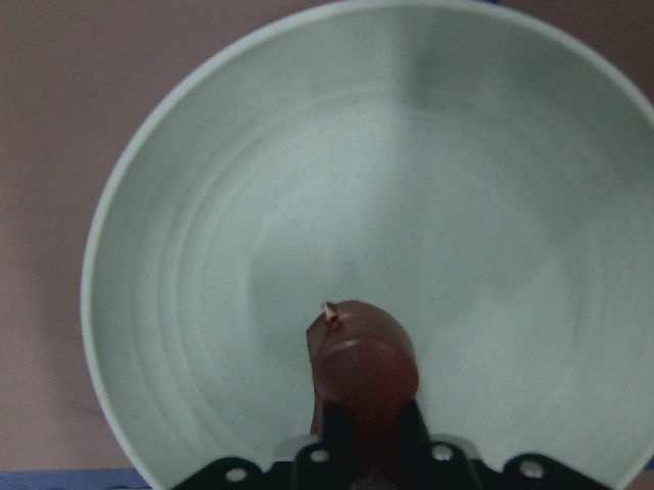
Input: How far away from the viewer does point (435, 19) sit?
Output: That's 13.1 cm.
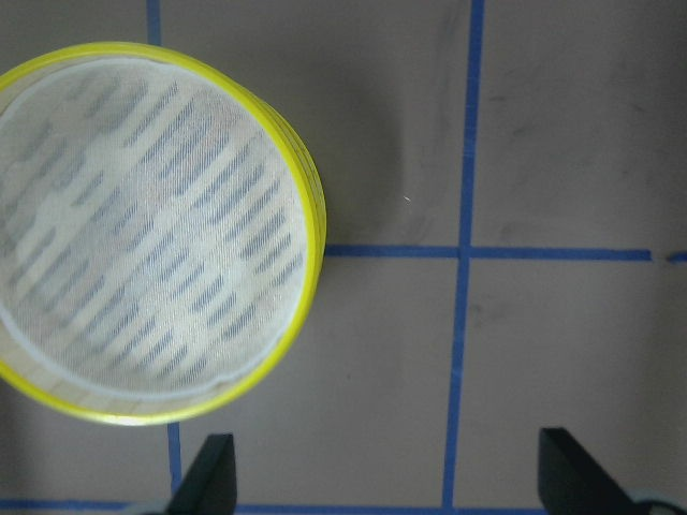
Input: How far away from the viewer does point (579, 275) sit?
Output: That's 40.4 cm.
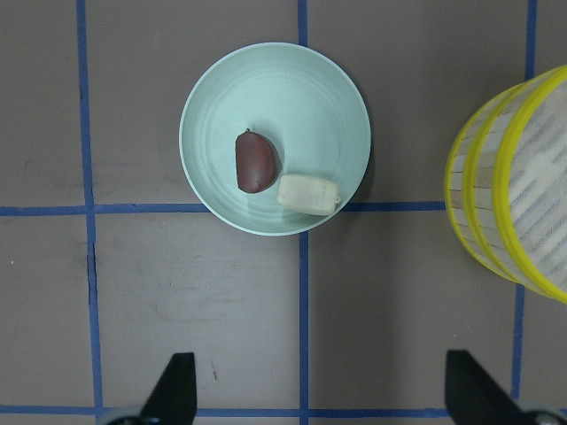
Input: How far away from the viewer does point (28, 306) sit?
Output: That's 47.3 cm.
